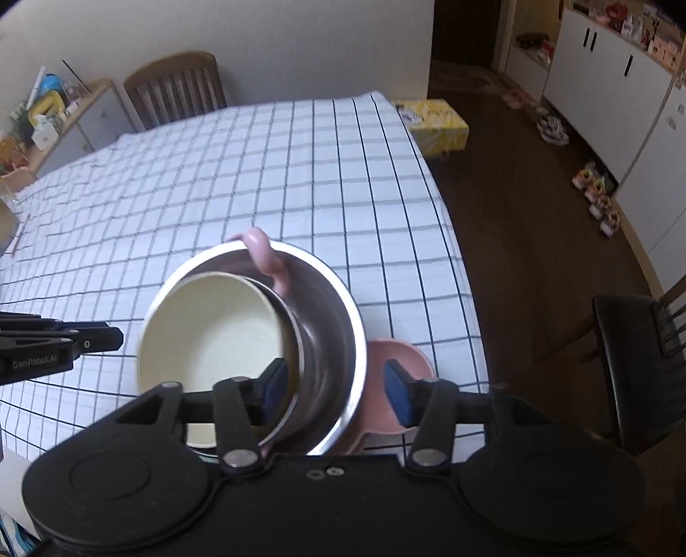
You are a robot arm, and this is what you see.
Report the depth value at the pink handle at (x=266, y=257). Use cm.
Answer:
22.1cm
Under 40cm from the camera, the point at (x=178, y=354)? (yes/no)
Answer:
yes
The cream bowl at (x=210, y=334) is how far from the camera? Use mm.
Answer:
218mm
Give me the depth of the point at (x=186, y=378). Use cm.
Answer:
21.0cm
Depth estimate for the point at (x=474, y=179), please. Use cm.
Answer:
143.7cm
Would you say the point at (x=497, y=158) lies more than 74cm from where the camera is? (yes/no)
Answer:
yes
